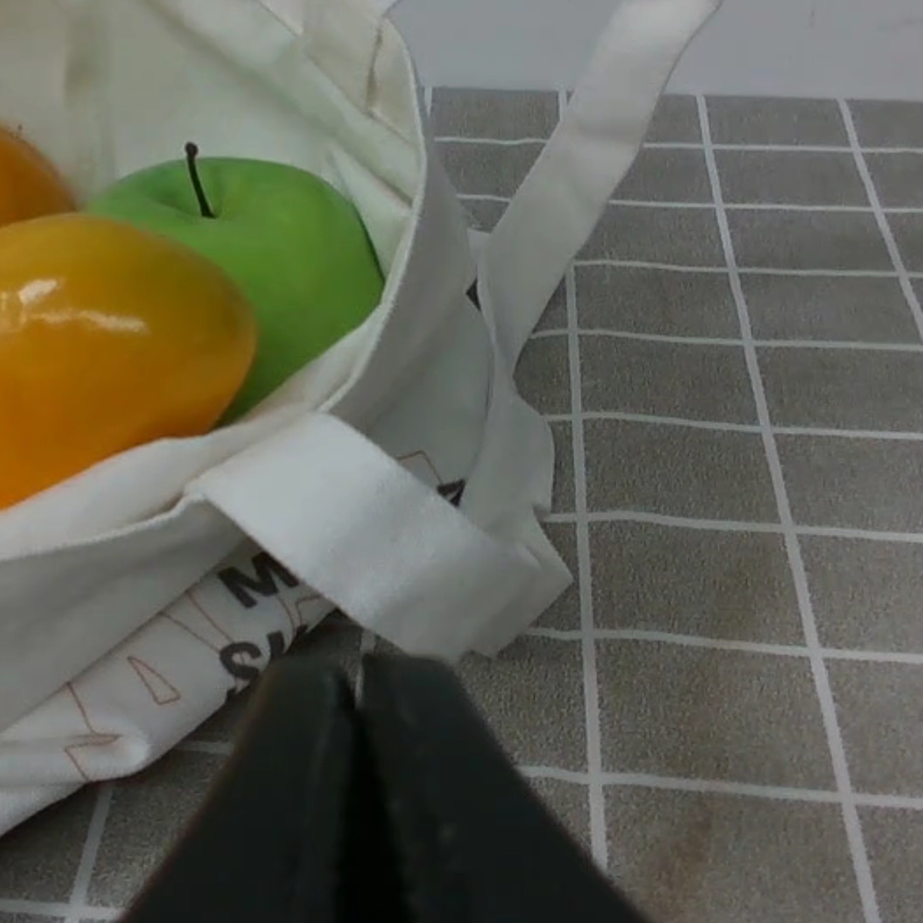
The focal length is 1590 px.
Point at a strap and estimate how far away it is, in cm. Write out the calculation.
Location: (378, 543)
Edge pixels: (327, 596), (412, 476)
Apparent size = √((412 - 327)² + (596 - 476)²) = 147 px
True size ≈ 2.4 cm
Distance = focal length · true size / apparent size = 1590 · 2.4 / 147 = 26.0 cm
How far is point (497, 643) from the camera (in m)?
0.341
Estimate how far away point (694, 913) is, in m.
0.294
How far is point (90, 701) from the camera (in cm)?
30.3
